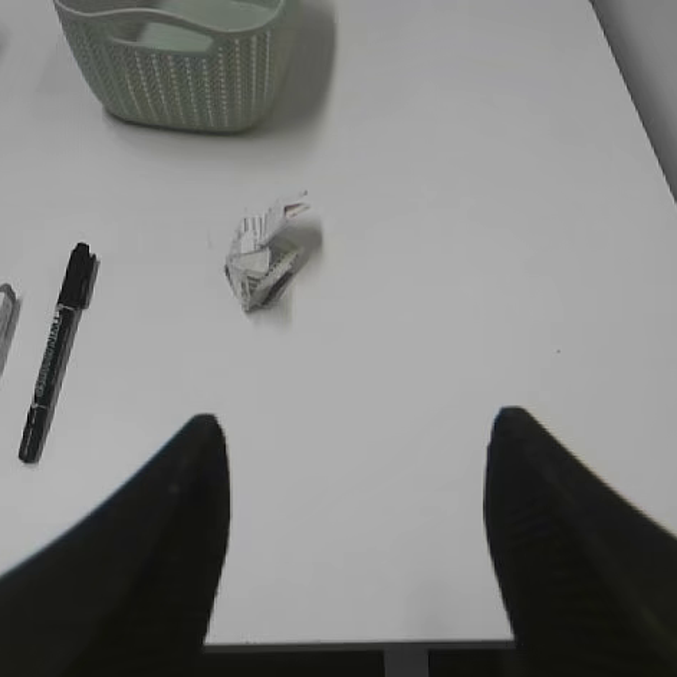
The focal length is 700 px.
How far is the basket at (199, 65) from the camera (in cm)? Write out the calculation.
True size ≈ 13.3 cm
Edge pixels: (79, 66), (286, 66)
Size in the image = 286 − 79 = 207 px
Distance from the camera = focal length × true size ÷ size in the image = 700 × 13.3 ÷ 207 = 45.0 cm
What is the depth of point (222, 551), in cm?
11.3
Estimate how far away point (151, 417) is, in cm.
36.7
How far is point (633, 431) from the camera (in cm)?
38.8
